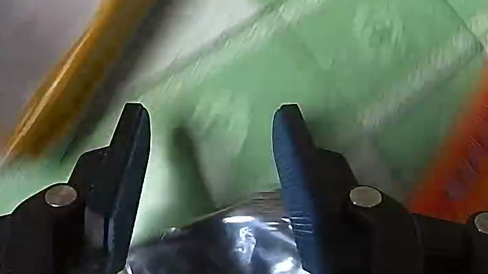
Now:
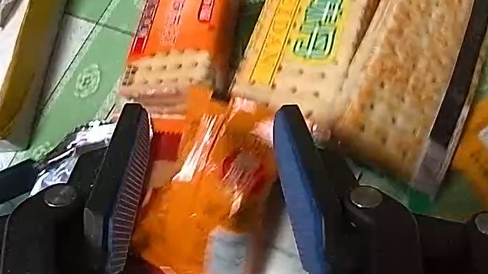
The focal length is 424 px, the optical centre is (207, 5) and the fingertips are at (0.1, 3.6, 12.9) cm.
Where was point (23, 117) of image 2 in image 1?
[70, 126]
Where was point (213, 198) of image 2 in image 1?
out of view
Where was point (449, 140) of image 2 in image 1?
out of view
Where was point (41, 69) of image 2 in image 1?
[131, 33]
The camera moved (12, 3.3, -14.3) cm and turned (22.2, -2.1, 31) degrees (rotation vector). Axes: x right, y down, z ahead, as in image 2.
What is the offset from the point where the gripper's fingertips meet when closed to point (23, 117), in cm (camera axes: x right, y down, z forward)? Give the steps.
In image 1: (70, 126)
Lens distortion: noticeable, but triangulation still works here
Without the rotation = (70, 126) rotated by (-22.2, 2.1, -31) degrees = (206, 396)
Shift in y = 396 − 117 = 279 px
Pixels from centre = 396 − 5 = 391 px
Depth = (focal length × move down − pixels from centre × move ahead) / shift = (424 × 3.3 − 391 × (-14.3)) / 279 = (1399.2 − (-5591.3)) / 279 = 6990.5 / 279 = 25.1 cm
Right of the camera ≈ -12.0 cm
Down from the camera ≈ 7.3 cm
Offset = (right, down, depth) − fingertips = (-12.0, 7.3, 25.1) − (0.1, 3.6, 12.9) = (-12.1, 3.7, 12.2) cm
Between the fingers? no
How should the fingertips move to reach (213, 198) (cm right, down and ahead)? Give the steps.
In image 1: out of view, so can't triangulate
Depth by eye ≈ 14.4 cm
Right of the camera ≈ 0.2 cm
Down from the camera ≈ 7.1 cm
Offset = (right, down, depth) − fingertips = (0.2, 7.1, 14.4) − (0.1, 3.6, 12.9) = (0.1, 3.5, 1.5) cm
Between the fingers? no
